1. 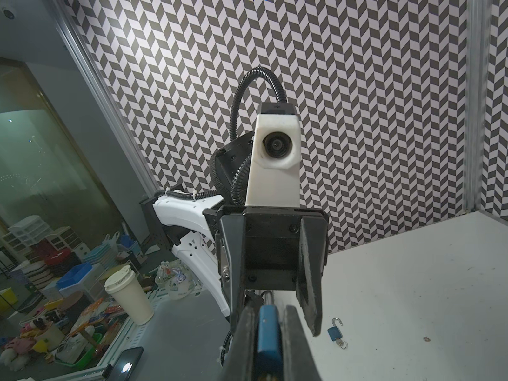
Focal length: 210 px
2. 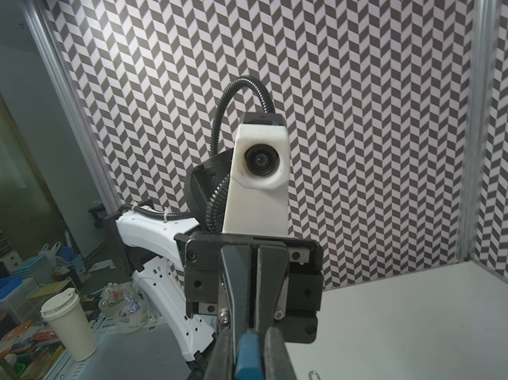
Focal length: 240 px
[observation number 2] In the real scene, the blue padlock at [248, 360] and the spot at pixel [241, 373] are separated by 0.5 cm, point to point.
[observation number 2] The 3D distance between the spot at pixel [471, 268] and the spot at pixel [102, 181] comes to 106.9 cm.
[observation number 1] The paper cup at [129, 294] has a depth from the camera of 69.8 cm.
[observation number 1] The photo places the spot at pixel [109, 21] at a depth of 58.7 cm.
